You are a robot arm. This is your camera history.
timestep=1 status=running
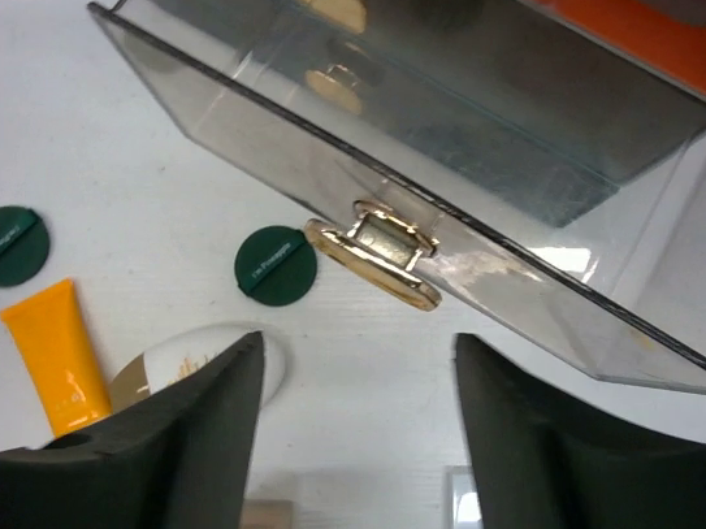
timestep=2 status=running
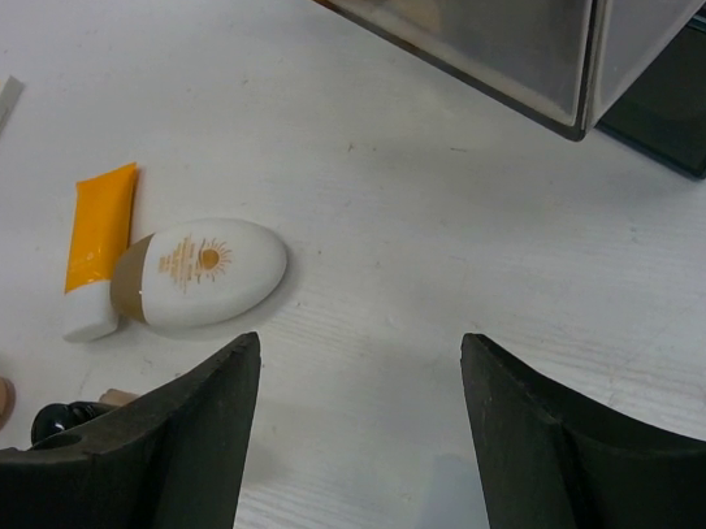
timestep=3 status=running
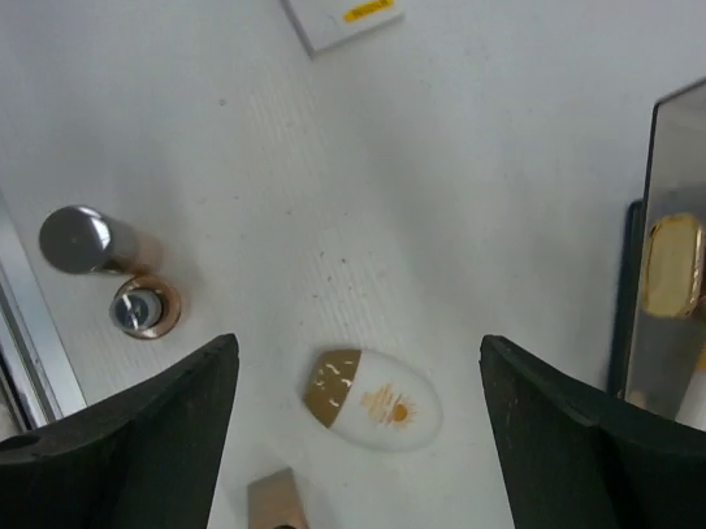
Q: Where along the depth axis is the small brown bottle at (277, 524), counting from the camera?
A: 27.5 cm
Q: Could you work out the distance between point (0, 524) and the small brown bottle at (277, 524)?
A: 24.7 cm
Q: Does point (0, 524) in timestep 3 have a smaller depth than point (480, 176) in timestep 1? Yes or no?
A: yes
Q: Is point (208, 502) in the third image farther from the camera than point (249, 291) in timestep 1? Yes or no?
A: no
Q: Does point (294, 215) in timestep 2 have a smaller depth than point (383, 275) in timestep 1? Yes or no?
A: no
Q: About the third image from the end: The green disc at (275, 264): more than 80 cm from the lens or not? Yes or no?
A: no
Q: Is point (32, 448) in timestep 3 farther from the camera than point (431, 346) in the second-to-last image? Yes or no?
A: no
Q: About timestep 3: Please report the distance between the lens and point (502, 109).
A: 38.7 cm
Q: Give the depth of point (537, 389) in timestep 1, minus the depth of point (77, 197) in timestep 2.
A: -24.0 cm
